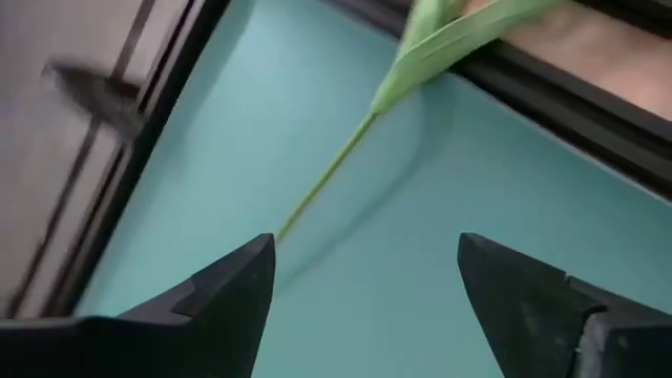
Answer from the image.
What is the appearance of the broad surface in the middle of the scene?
It is a plain, smooth surface of a pale blue-green colour.
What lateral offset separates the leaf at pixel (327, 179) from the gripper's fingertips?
21 mm left.
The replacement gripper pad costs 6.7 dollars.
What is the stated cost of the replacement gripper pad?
6.7 dollars
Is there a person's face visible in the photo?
No, there is not.
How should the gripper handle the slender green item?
It should grasp the thin stem gently to avoid crushing or bending it.
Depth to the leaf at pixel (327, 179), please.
219 mm.
